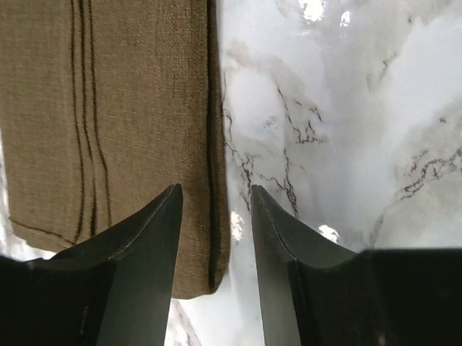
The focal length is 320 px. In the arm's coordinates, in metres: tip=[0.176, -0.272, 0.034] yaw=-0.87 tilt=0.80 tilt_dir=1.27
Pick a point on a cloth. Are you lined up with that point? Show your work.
Cloth: at (104, 36)
Going straight down, the gripper lands at: (234, 181)
Error right in the image ≈ -0.069 m
Error up in the image ≈ 0.073 m
Image right, in the arm's axes = (cos(yaw), sin(yaw)) = (cos(-0.87), sin(-0.87)) = (0.645, -0.764)
Image up, in the arm's axes = (-sin(yaw), cos(yaw)) = (0.764, 0.645)
Move = error right * image right + error up * image up = -0.069 * (0.645, -0.764) + 0.073 * (0.764, 0.645) = (0.011, 0.100) m
New position = tip + move = (0.176, -0.272) + (0.011, 0.100) = (0.187, -0.172) m
Distance to move = sqrt(0.011^2 + 0.100^2) = 0.101 m
Lined up (within 0.02 m)? 0.101 >= 0.02, so no
